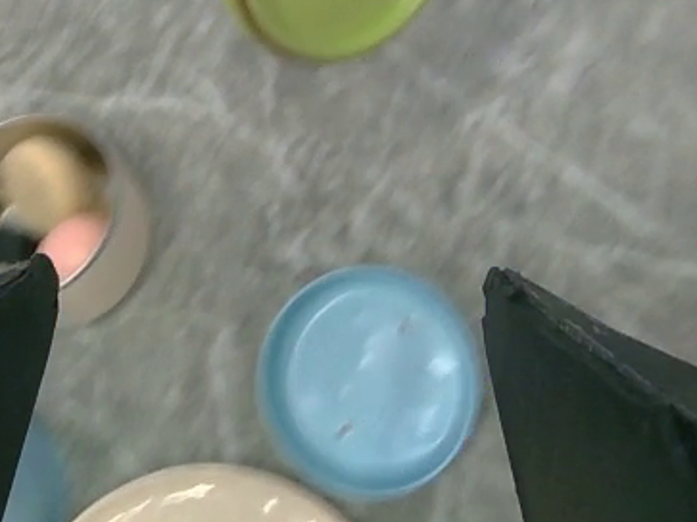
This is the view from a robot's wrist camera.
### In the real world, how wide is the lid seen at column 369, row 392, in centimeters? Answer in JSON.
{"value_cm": 11.2}

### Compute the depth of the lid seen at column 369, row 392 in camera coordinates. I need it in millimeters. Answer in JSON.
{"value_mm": 396}

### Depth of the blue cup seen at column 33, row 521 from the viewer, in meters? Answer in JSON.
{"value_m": 0.383}

